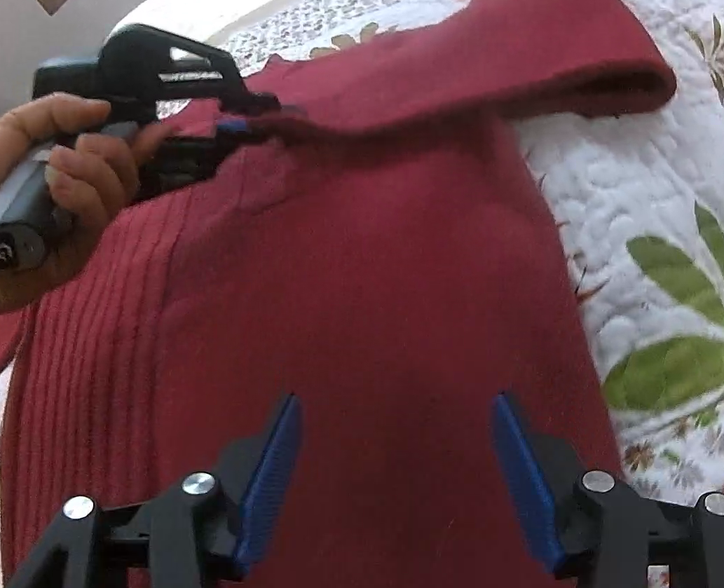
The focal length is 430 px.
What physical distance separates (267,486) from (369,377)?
10.2 centimetres

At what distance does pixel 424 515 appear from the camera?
0.15 m

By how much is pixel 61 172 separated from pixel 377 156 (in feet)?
0.60

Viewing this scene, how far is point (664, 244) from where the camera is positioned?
0.15m

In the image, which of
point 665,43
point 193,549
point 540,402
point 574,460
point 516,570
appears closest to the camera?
point 193,549

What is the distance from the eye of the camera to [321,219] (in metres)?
0.24

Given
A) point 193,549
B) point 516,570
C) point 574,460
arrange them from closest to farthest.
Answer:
point 193,549 < point 574,460 < point 516,570

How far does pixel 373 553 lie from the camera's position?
15.0 centimetres

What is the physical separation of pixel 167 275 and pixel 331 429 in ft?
0.57

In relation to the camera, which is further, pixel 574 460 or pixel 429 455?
pixel 429 455

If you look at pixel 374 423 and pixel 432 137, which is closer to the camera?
pixel 374 423

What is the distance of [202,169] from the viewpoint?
286 millimetres

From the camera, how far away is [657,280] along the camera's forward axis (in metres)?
0.15

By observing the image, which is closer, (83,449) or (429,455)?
(429,455)

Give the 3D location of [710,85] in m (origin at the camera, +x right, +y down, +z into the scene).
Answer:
(0.196, -0.121, 0.165)

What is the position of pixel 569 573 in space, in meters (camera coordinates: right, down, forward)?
(0.037, 0.052, 0.060)

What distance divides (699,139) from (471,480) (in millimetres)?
197

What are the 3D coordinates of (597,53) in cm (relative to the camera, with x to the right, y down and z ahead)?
(13.0, -13.6, 18.9)

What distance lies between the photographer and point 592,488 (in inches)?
2.71

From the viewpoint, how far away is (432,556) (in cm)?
14.0

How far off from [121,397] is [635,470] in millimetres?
286

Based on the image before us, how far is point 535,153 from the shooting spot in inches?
7.86

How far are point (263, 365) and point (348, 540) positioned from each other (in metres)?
0.10
